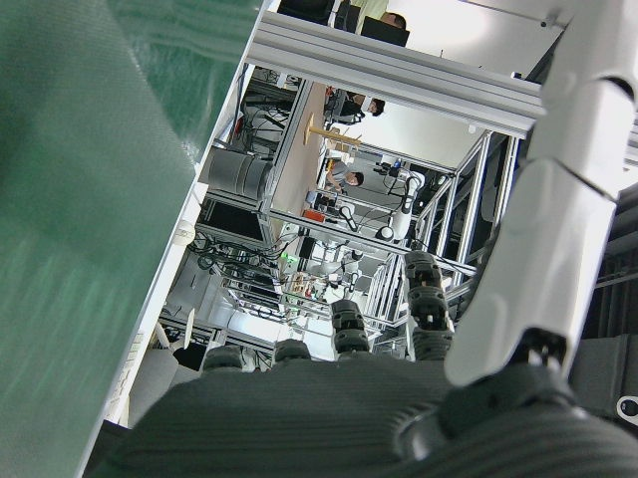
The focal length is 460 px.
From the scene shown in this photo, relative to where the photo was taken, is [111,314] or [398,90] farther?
[398,90]

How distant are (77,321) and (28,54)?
0.361 ft

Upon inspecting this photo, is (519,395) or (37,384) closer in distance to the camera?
(519,395)

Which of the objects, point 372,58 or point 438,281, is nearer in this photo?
point 438,281

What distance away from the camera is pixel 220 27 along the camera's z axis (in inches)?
10.00

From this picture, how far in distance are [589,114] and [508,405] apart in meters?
0.06

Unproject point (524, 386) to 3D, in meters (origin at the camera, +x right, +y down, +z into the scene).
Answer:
(0.038, 0.027, 0.086)

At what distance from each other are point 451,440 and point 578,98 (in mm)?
75

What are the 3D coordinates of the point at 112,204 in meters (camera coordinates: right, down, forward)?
(-0.088, -0.016, 0.196)

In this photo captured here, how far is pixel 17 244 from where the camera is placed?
0.14 meters

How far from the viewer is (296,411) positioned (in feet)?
0.33

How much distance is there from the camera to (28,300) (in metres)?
0.16

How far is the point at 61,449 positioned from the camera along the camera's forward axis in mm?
209

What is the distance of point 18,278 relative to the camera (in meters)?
0.15

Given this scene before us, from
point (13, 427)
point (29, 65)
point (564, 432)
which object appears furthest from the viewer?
point (13, 427)

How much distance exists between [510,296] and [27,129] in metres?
0.14

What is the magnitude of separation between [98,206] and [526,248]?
162 mm

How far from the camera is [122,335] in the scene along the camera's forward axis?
0.787 feet

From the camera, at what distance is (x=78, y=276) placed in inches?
7.27

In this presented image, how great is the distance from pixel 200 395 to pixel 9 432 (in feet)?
0.36

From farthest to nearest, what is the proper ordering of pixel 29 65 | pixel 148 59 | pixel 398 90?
pixel 398 90, pixel 148 59, pixel 29 65

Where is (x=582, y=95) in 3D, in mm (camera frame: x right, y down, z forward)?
(54, -30, 95)

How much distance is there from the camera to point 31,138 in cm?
13.8
